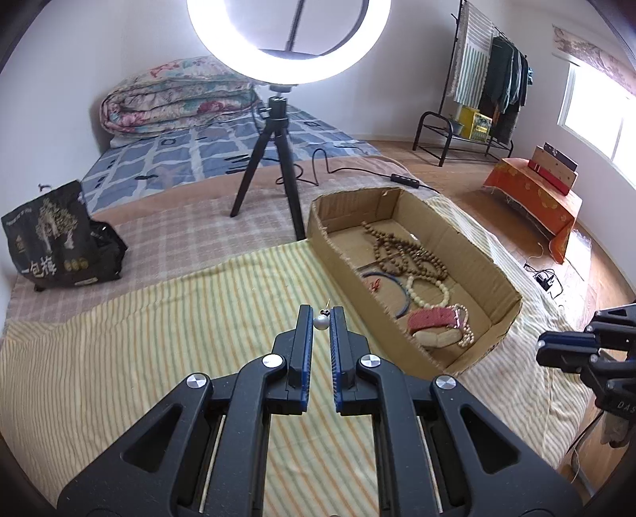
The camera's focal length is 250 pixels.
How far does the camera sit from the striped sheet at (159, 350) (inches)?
7.8 inches
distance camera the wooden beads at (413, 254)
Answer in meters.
0.332 meters
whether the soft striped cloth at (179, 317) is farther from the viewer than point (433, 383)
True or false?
True
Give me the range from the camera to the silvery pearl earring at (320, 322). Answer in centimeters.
12.1 centimeters
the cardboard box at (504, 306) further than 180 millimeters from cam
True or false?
True
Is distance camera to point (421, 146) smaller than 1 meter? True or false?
False
